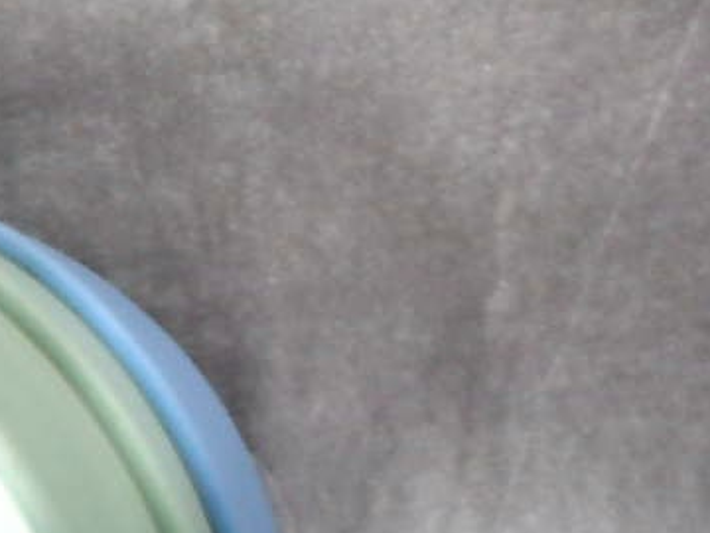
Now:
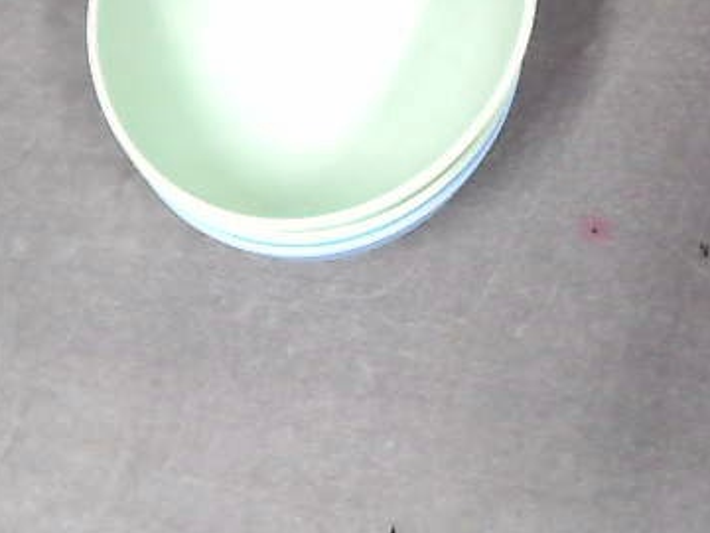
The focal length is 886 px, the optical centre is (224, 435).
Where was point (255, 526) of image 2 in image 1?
out of view
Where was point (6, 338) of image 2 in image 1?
out of view
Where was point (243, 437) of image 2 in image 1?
out of view
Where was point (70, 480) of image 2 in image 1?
out of view
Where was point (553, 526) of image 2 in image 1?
out of view
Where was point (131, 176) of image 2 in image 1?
out of view
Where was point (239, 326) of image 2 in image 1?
out of view
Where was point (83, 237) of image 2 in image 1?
out of view
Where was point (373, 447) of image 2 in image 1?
out of view
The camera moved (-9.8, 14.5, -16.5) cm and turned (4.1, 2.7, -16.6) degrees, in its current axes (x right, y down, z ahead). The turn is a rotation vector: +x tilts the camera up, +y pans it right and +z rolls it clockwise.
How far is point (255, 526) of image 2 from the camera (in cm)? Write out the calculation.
Same point in image 1: out of view, so can't triangulate
Depth by eye ≈ 34.4 cm
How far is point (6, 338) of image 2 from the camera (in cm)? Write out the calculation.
Same point in image 1: out of view, so can't triangulate
Depth by eye ≈ 37.6 cm
